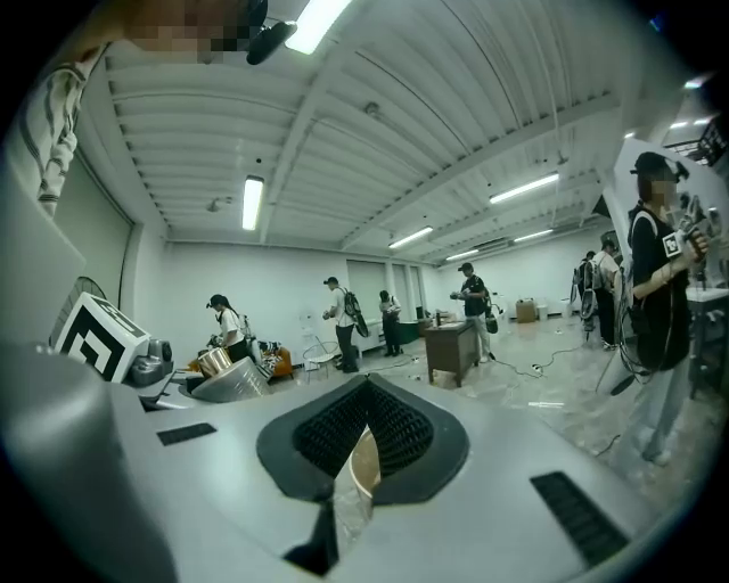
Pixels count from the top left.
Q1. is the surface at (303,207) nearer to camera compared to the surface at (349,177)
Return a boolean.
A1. False

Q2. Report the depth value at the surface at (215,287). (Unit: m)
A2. 2.59

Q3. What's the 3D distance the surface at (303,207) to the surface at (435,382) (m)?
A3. 3.16

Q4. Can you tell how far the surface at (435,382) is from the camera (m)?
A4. 1.96

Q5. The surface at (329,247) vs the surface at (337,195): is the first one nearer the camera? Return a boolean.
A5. False

